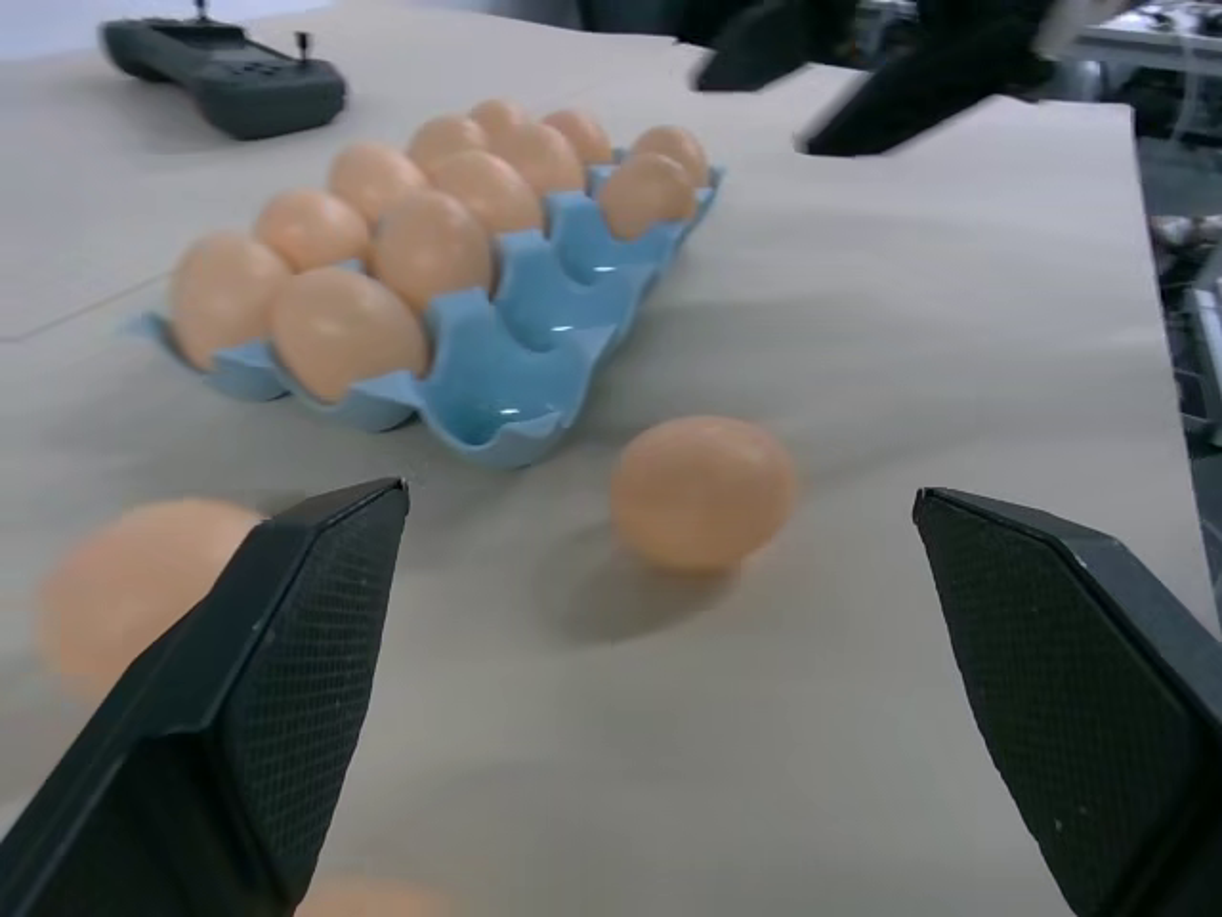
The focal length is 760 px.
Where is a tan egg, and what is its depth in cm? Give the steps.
Location: (701, 486)
Edges: (611, 494), (795, 494)
Size in pixels = 795 − 611 = 184 px
Actual size ≈ 4.7 cm
Distance = focal length × actual size ÷ size in pixels = 760 × 4.7 ÷ 184 = 19.4 cm
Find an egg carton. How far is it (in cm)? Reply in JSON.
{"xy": [520, 354], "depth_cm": 23.5}
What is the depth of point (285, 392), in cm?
25.0
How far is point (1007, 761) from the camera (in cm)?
7.9
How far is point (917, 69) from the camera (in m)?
0.222
